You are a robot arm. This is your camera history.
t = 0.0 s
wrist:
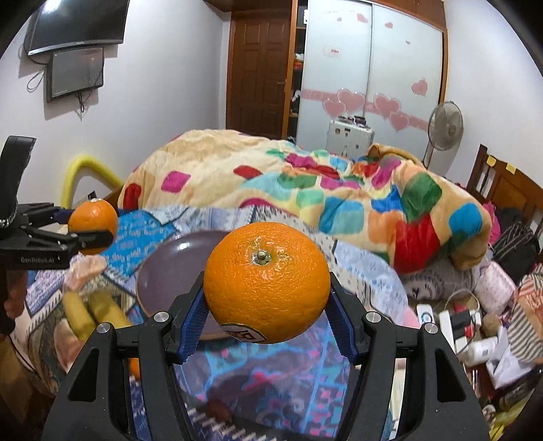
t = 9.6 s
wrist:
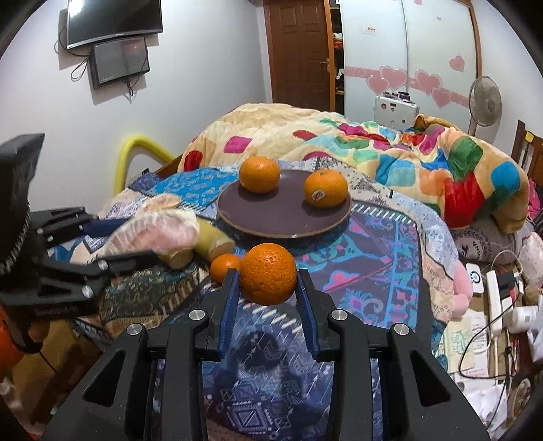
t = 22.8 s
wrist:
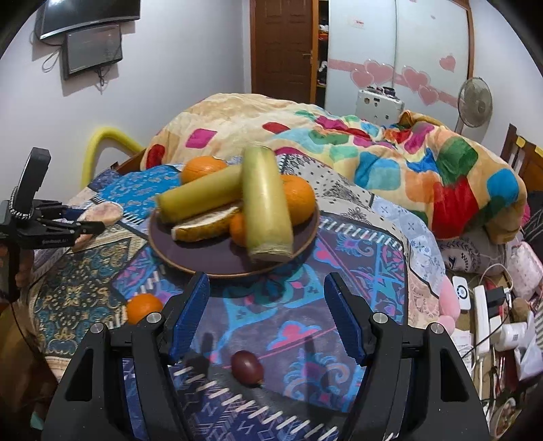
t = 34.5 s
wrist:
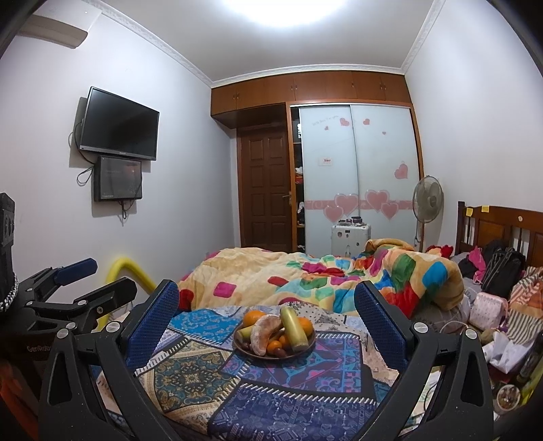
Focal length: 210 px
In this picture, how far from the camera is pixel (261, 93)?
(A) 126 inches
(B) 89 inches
B
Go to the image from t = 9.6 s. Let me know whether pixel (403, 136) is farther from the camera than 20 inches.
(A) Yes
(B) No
A
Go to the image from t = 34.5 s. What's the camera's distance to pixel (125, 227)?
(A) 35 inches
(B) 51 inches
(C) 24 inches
B
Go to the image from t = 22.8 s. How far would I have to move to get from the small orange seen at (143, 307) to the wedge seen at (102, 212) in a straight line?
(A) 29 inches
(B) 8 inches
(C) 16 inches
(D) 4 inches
B
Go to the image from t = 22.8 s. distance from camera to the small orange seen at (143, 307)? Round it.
5 inches.
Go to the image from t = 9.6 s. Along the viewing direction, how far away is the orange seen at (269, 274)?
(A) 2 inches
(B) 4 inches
B
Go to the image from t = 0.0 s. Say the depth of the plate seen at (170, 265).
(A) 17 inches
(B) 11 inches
B
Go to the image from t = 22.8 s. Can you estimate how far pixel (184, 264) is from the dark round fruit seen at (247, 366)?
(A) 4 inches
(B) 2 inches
A
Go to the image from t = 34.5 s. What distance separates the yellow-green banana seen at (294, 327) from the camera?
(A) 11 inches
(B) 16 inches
B
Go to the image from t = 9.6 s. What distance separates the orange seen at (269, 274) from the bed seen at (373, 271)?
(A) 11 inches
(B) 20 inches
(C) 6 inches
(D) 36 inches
C
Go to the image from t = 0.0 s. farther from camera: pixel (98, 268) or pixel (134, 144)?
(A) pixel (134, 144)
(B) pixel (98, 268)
A
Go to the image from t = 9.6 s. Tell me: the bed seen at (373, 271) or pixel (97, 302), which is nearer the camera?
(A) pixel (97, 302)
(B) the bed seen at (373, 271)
A
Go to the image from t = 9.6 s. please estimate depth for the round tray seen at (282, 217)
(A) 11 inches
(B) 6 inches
A
